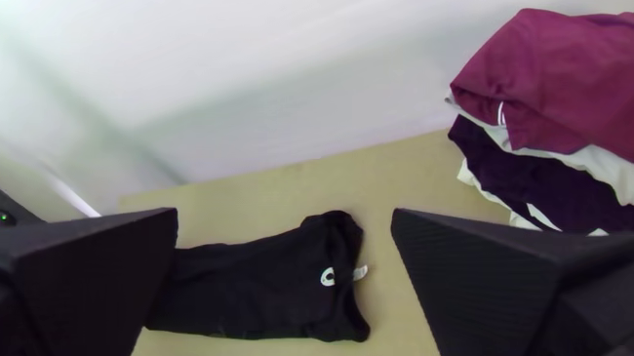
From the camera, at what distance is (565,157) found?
0.25 m

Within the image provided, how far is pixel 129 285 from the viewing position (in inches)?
2.80

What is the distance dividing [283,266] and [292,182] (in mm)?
173

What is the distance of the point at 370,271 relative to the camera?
0.48 metres

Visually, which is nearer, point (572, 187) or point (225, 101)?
point (572, 187)

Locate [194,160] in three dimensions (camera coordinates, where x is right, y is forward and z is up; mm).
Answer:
(-315, 827, 41)

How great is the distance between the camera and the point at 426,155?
53.7 cm

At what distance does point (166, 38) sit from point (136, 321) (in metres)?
0.58

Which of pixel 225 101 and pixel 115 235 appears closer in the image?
pixel 115 235

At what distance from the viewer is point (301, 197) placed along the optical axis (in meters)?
0.61

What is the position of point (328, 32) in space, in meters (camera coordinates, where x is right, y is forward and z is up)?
(0.021, 0.512, 0.236)

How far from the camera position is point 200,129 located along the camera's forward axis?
2.382ft

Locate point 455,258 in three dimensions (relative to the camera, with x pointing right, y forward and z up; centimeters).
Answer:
(3.3, 7.4, -2.0)

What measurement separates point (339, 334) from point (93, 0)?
678 mm

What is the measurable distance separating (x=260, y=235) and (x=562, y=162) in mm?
493

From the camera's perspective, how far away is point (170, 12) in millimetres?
474

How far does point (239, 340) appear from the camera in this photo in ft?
1.64

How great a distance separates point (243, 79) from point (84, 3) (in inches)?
13.73

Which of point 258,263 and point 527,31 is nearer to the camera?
point 527,31

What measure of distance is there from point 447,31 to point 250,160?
54.0cm

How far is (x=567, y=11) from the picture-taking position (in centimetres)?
40.6

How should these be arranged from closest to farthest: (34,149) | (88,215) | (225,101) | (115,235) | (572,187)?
(115,235) → (572,187) → (225,101) → (34,149) → (88,215)

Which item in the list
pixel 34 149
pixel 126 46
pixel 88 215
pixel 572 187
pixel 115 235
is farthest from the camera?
pixel 88 215
